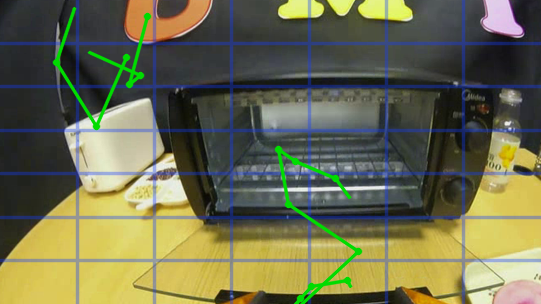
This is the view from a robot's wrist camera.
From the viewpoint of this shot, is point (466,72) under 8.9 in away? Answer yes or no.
No
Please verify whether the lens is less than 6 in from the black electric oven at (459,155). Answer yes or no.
No
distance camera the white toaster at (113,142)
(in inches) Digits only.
17.4
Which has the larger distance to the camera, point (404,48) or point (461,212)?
point (404,48)
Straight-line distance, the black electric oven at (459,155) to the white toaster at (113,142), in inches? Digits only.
21.4
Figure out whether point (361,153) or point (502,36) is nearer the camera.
point (361,153)
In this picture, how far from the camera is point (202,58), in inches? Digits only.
25.0
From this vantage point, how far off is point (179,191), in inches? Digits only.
16.6
